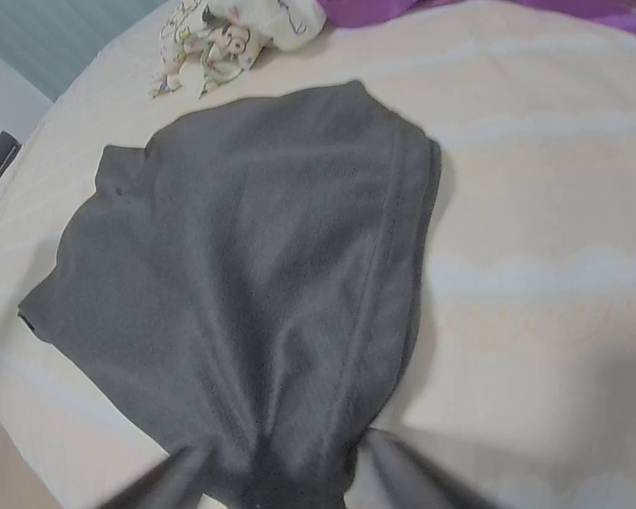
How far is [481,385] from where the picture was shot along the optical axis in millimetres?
96

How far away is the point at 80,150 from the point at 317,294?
509 millimetres

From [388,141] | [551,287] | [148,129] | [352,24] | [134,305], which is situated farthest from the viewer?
[148,129]

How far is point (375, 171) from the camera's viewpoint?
148 mm

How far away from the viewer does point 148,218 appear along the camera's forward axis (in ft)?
0.68

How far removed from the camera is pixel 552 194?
0.381 ft

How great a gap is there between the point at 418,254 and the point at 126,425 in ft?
0.56

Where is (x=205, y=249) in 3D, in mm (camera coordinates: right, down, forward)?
(-56, -3, 152)

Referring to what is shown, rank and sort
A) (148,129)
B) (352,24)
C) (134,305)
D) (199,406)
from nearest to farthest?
1. (199,406)
2. (134,305)
3. (352,24)
4. (148,129)

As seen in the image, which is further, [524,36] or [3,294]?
[3,294]

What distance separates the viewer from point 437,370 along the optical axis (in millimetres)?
103

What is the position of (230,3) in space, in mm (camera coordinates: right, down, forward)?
(-61, -192, 199)

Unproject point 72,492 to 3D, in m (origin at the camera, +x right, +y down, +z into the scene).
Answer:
(-0.152, 0.149, 0.129)

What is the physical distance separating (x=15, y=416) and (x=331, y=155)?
1.110 ft

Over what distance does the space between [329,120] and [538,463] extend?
0.18 meters

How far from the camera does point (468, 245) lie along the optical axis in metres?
0.12

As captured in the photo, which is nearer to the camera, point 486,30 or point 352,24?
point 486,30

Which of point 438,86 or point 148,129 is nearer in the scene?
point 438,86

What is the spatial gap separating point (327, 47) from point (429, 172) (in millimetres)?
174

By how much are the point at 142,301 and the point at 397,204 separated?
15.6cm

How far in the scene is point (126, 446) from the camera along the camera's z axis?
130 mm

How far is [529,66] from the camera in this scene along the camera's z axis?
0.15 m

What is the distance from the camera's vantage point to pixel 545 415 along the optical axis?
0.08 m
